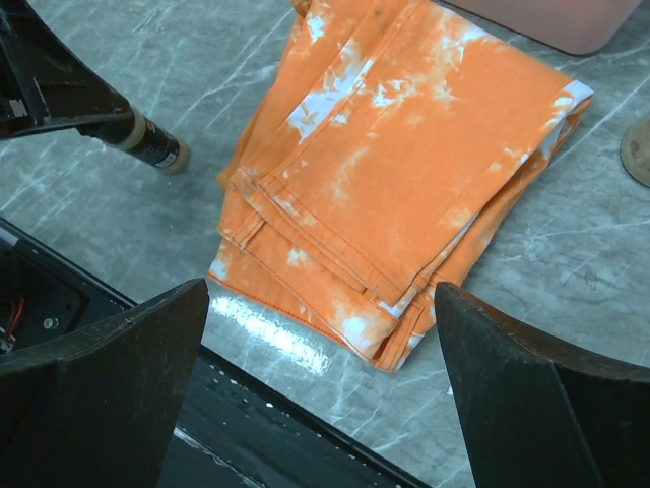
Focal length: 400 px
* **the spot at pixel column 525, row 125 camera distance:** 28.9 centimeters.
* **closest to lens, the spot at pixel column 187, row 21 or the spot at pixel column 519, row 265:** The spot at pixel column 519, row 265.
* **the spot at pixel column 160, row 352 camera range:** 11.2 centimeters.
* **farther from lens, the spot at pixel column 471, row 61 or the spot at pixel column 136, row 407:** The spot at pixel column 471, row 61.
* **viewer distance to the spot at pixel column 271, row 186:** 32.7 centimeters.
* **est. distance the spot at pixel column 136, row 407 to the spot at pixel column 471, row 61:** 32.5 centimeters.
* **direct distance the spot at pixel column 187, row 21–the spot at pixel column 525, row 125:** 36.7 centimeters.
